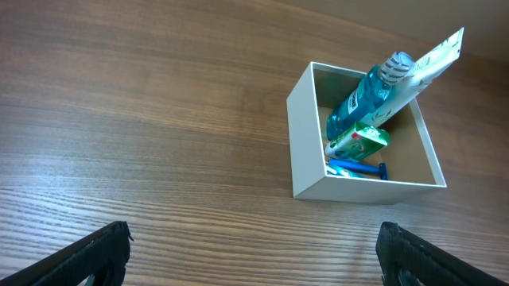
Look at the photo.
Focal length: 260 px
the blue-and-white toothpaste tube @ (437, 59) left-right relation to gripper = right
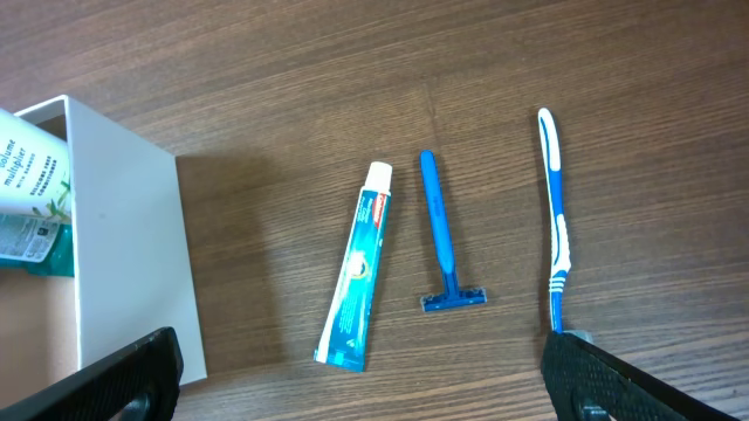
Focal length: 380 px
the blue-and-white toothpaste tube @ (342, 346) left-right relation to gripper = left
